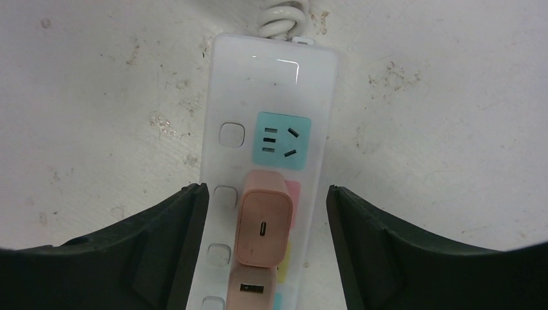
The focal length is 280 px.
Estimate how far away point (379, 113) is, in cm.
20.7
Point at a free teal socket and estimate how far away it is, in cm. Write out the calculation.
Position in the image: (282, 130)
Opposite edges: (254, 137), (307, 145)
Size in the image = sqrt((307 - 254)^2 + (145 - 137)^2) = 54 px
Physical size ≈ 3.5 cm
Depth = focal length * physical size / size in the image = 280 * 3.5 / 54 = 18.1 cm
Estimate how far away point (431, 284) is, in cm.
5.5
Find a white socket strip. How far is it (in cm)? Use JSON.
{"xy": [273, 75], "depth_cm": 17.1}
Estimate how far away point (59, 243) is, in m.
0.223
